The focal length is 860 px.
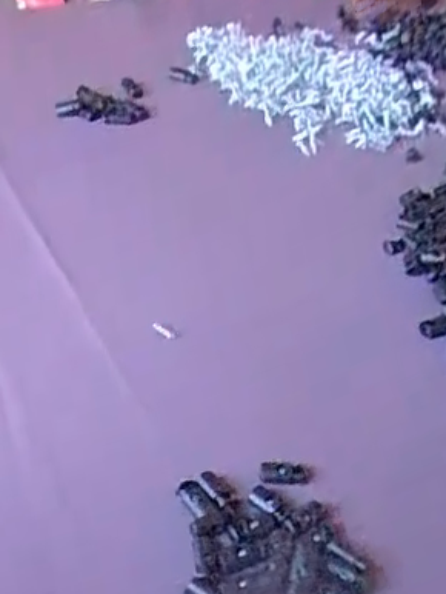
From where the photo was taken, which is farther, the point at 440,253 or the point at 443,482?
the point at 440,253

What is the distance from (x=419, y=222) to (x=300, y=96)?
0.577 feet

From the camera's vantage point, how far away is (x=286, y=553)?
0.359 metres

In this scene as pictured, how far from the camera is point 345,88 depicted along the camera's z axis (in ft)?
2.332

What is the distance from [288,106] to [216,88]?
2.39 inches

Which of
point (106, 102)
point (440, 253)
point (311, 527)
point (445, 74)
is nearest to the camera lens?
point (311, 527)

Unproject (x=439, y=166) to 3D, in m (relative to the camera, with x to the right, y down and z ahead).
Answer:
(0.155, -0.092, 0.632)

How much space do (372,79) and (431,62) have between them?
0.070m

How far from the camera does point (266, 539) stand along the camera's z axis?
0.367 m

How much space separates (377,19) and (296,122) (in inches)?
9.50

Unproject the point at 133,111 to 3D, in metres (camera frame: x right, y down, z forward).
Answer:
(-0.069, -0.139, 0.666)

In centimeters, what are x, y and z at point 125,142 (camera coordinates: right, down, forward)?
(-7.5, -11.8, 67.1)

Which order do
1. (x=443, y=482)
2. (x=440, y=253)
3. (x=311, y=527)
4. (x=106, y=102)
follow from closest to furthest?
(x=311, y=527) < (x=443, y=482) < (x=440, y=253) < (x=106, y=102)

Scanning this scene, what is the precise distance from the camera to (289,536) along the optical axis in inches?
14.47

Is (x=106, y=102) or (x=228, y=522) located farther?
(x=106, y=102)

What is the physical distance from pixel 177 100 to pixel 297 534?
1.380ft

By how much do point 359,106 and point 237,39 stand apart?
0.132 metres

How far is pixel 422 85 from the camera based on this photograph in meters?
0.725

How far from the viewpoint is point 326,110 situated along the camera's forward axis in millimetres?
686

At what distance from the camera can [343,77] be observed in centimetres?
72.4

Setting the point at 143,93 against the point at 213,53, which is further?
the point at 213,53

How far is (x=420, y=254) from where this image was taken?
542 mm

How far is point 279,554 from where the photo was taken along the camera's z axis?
14.18 inches
